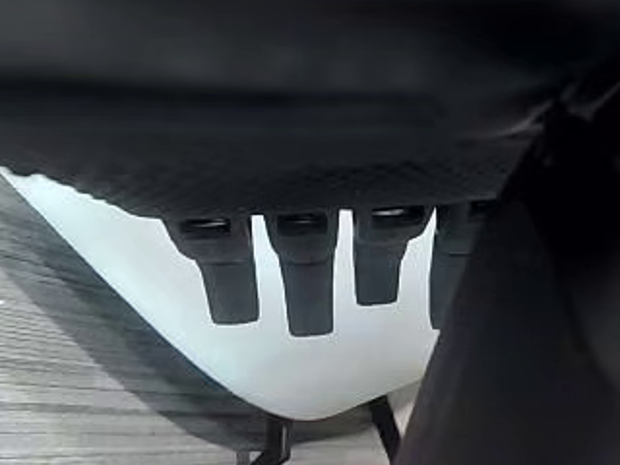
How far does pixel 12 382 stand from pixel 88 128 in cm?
66.4

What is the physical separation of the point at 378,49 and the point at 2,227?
741 mm

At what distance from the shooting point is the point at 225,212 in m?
0.096

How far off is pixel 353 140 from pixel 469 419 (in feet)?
0.117

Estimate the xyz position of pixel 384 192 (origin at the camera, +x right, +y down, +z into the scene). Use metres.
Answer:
(0.011, -0.006, 0.087)

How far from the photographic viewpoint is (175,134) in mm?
69

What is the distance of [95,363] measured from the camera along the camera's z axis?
728 millimetres

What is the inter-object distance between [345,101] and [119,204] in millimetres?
47

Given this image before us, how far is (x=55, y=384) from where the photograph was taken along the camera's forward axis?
0.676 m

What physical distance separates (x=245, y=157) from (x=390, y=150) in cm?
1.8

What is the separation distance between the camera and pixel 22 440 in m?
0.624

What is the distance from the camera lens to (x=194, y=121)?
6.7cm

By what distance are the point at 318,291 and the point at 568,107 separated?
0.102 m

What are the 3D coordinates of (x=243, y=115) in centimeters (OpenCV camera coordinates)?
(-0.7, -1.3, 6.6)

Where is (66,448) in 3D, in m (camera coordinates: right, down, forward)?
(-0.268, 0.239, 0.658)

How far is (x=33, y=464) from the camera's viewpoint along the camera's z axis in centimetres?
62.4

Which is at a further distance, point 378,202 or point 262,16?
point 378,202

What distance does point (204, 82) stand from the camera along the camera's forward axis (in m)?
0.061

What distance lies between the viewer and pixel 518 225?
6.3 cm

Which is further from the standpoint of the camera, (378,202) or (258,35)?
(378,202)

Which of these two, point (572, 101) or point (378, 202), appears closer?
point (572, 101)
